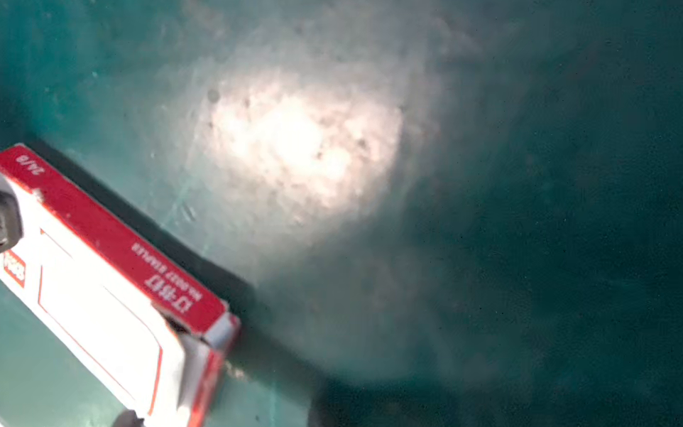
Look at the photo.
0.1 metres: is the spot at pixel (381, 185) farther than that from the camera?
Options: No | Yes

No

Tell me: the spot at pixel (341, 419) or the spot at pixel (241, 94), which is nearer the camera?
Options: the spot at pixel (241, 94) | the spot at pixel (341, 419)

the spot at pixel (241, 94)

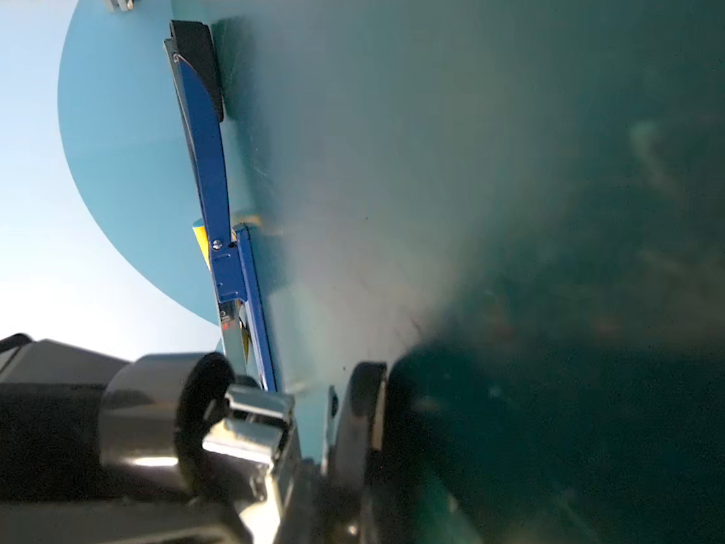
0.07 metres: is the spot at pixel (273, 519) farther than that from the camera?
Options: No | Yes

Yes

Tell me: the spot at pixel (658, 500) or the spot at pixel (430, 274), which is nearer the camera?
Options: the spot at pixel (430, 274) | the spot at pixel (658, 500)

the spot at pixel (658, 500)

